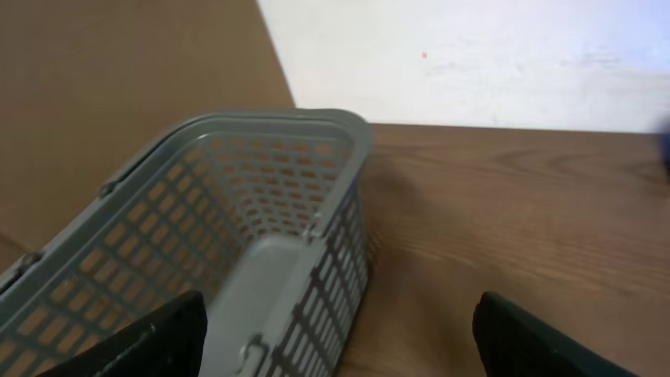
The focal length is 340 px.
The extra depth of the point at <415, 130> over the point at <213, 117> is 12.8 inches.
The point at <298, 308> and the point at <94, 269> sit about 10.1 inches from each other.
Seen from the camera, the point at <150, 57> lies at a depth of 20.7 inches.
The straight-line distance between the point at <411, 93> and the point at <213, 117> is 18.0 inches.
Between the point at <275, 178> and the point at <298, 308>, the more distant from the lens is the point at <275, 178>.
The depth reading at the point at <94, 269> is 14.9 inches.
